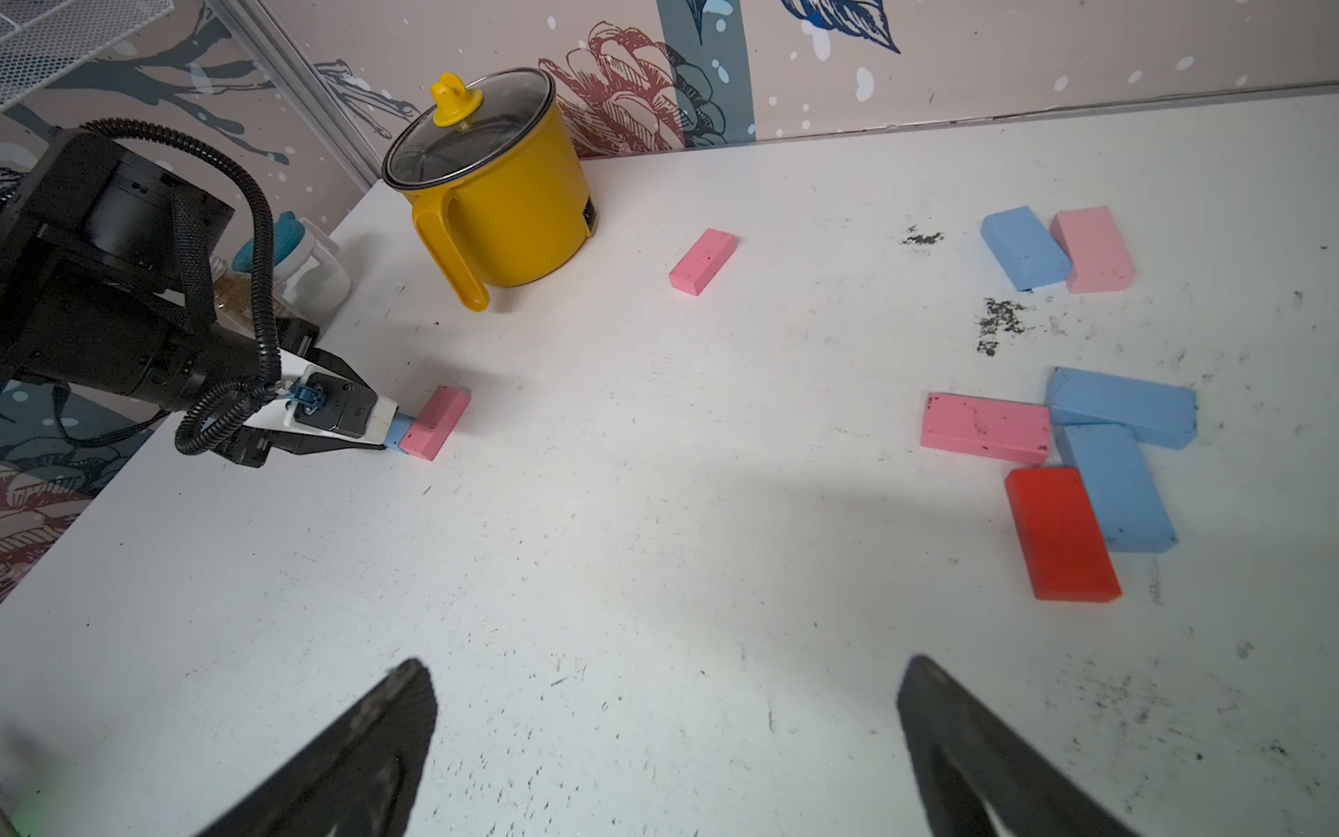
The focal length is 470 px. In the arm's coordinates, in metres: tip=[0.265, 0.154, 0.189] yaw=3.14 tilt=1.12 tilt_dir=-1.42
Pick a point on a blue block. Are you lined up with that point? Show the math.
Blue block: at (1099, 448)
Spot straight below the gripper: (770, 743)
Error right in the picture ~ 0.187 m
Error up in the picture ~ 0.119 m
Picture right, in the arm's axes = (cos(yaw), sin(yaw)) = (cos(3.14), sin(3.14)) = (-1.000, 0.002)
Picture up, in the arm's axes = (-sin(yaw), cos(yaw)) = (-0.002, -1.000)
Move = error right * picture right + error up * picture up = 0.187 * (-1.000, 0.002) + 0.119 * (-0.002, -1.000) = (-0.187, -0.119) m
Goal = tip + move = (0.265, 0.154) + (-0.187, -0.119) = (0.078, 0.035) m
Length of the move = sqrt((-0.187)**2 + (-0.119)**2) = 0.222 m
Lined up (within 0.02 m)? 0.222 >= 0.02, so no
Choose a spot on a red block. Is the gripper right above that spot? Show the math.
Red block: at (1071, 570)
Spot straight below the gripper: (770, 743)
Error right in the picture ~ 0.151 m
Error up in the picture ~ 0.063 m
Picture right, in the arm's axes = (cos(yaw), sin(yaw)) = (cos(3.14), sin(3.14)) = (-1.000, 0.002)
Picture up, in the arm's axes = (-sin(yaw), cos(yaw)) = (-0.002, -1.000)
Move = error right * picture right + error up * picture up = 0.151 * (-1.000, 0.002) + 0.063 * (-0.002, -1.000) = (-0.151, -0.063) m
Goal = tip + move = (0.265, 0.154) + (-0.151, -0.063) = (0.114, 0.091) m
Length of the move = sqrt((-0.151)**2 + (-0.063)**2) = 0.164 m
Lined up (within 0.02 m)? 0.164 >= 0.02, so no
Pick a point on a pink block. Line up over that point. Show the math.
Pink block: at (969, 425)
Spot straight below the gripper: (770, 743)
Error right in the picture ~ 0.133 m
Error up in the picture ~ 0.141 m
Picture right, in the arm's axes = (cos(yaw), sin(yaw)) = (cos(3.14), sin(3.14)) = (-1.000, 0.002)
Picture up, in the arm's axes = (-sin(yaw), cos(yaw)) = (-0.002, -1.000)
Move = error right * picture right + error up * picture up = 0.133 * (-1.000, 0.002) + 0.141 * (-0.002, -1.000) = (-0.133, -0.141) m
Goal = tip + move = (0.265, 0.154) + (-0.133, -0.141) = (0.132, 0.013) m
Length of the move = sqrt((-0.133)**2 + (-0.141)**2) = 0.194 m
Lined up to begin with (within 0.02 m)? 0.194 >= 0.02, so no
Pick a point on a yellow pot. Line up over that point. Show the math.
Yellow pot: at (481, 164)
Spot straight below the gripper: (770, 743)
Error right in the picture ~ -0.171 m
Error up in the picture ~ 0.357 m
Picture right, in the arm's axes = (cos(yaw), sin(yaw)) = (cos(3.14), sin(3.14)) = (-1.000, 0.002)
Picture up, in the arm's axes = (-sin(yaw), cos(yaw)) = (-0.002, -1.000)
Move = error right * picture right + error up * picture up = -0.171 * (-1.000, 0.002) + 0.357 * (-0.002, -1.000) = (0.170, -0.357) m
Goal = tip + move = (0.265, 0.154) + (0.170, -0.357) = (0.435, -0.203) m
Length of the move = sqrt(0.170**2 + (-0.357)**2) = 0.395 m
Lined up to begin with (within 0.02 m)? 0.395 >= 0.02, so no
